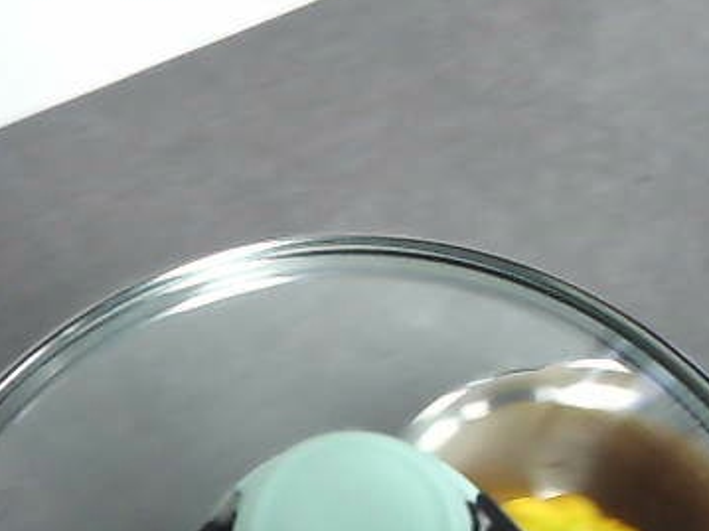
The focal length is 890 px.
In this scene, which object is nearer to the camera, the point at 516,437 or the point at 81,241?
the point at 516,437

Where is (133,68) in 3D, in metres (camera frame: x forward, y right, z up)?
(0.651, -0.158, 0.141)

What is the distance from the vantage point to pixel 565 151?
0.628 m

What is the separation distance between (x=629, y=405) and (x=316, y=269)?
0.065m

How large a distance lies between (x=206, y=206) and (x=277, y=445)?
413 millimetres

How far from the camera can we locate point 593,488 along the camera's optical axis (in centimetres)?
16.9

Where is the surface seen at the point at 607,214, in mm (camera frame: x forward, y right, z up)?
(590, 165, 33)

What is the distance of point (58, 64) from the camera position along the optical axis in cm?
60.9

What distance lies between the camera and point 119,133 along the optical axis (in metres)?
0.610

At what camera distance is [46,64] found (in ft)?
1.979

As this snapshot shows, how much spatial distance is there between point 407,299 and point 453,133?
0.466m

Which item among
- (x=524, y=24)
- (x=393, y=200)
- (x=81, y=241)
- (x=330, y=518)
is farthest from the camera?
(x=524, y=24)

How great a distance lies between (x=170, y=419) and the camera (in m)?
0.167

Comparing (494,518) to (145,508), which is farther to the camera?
(145,508)

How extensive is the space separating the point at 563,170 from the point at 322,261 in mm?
463

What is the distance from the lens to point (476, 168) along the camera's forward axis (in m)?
0.609

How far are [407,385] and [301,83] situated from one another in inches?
19.96

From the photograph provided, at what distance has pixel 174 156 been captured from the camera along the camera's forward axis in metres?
0.598

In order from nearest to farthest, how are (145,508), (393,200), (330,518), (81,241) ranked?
1. (330,518)
2. (145,508)
3. (81,241)
4. (393,200)

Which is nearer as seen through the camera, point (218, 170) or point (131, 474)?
point (131, 474)

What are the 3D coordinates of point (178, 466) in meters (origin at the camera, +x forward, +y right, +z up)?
(0.166, -0.033, -0.038)

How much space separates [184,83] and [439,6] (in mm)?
218

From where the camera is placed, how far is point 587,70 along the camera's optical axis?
0.688 meters
